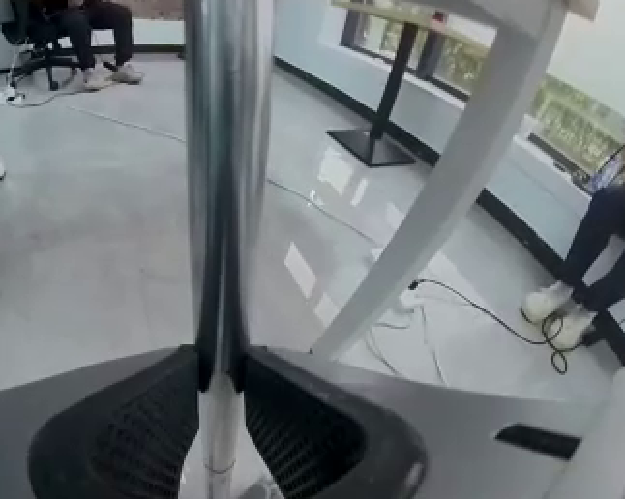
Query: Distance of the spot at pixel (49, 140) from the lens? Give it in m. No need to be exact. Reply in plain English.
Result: In camera coordinates, the spot at pixel (49, 140) has a depth of 0.83 m.
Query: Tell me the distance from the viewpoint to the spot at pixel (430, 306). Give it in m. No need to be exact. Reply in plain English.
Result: Seen from the camera, the spot at pixel (430, 306) lies at a depth of 0.92 m.
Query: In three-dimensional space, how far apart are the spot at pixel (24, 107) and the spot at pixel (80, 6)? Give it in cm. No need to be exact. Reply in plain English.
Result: The estimated distance from the spot at pixel (80, 6) to the spot at pixel (24, 107) is 70 cm.
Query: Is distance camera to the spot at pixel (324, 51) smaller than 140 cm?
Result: Nope
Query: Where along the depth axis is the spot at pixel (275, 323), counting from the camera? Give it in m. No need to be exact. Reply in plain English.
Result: Looking through the camera, the spot at pixel (275, 323) is about 0.69 m away.
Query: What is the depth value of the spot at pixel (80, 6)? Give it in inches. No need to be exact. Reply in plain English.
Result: The spot at pixel (80, 6) sits 37 in from the camera.
